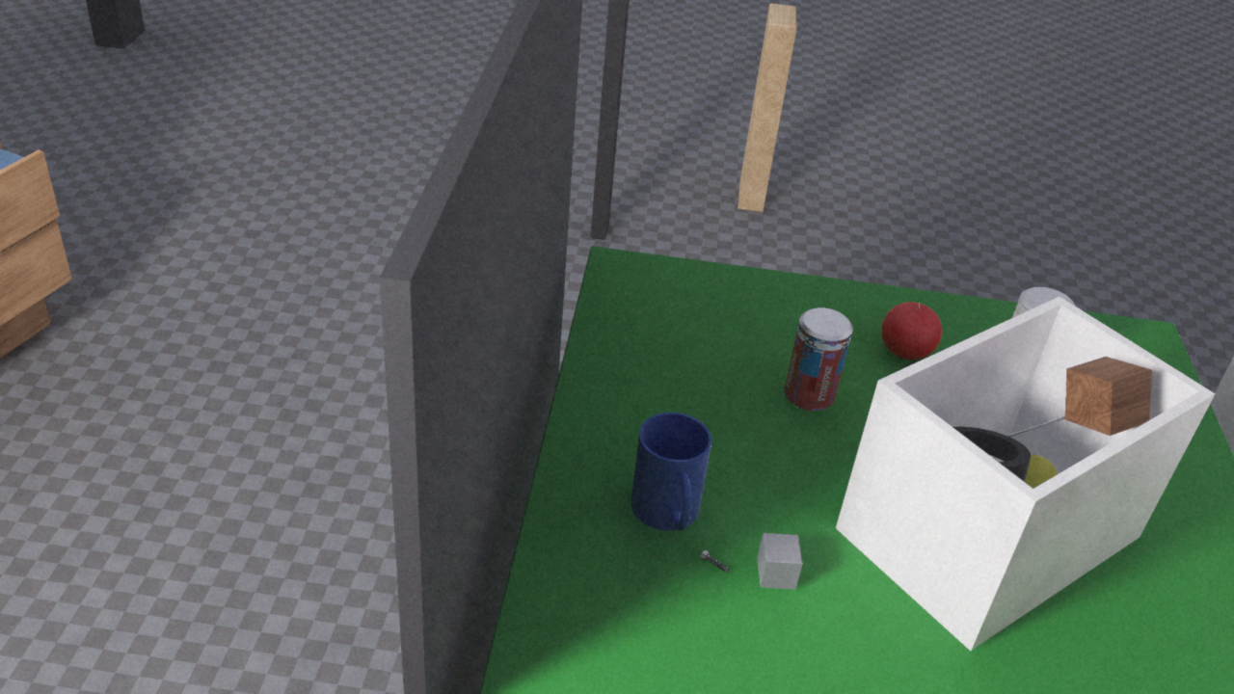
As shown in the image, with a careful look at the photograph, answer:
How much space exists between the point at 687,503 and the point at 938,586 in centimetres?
27.4

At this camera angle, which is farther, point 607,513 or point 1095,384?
point 607,513

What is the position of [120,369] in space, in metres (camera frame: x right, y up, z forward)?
(-1.075, -0.049, 2.486)

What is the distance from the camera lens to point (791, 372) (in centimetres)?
145.2

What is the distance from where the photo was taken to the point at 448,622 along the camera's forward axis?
109.9 centimetres

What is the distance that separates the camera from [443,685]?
1.123m

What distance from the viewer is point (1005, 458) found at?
125.1 centimetres

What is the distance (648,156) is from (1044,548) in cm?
242.8

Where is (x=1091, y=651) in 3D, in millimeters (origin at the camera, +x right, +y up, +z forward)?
(497, -318, 1200)

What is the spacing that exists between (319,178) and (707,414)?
6.699 feet

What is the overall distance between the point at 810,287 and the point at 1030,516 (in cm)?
67.7

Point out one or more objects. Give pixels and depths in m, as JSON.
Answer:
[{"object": "can", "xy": [818, 359], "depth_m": 1.411}]

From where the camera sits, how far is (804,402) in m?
1.456

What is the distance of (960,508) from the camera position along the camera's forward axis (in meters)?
1.134

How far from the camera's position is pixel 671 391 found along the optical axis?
1476mm

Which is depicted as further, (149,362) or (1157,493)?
(149,362)

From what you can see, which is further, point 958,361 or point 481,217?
point 958,361

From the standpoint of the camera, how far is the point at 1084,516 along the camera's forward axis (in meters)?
1.165
